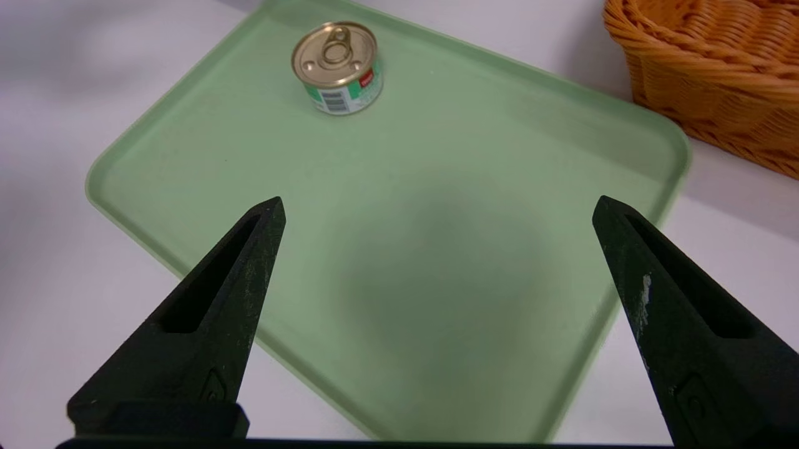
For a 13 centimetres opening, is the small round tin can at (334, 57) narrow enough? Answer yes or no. yes
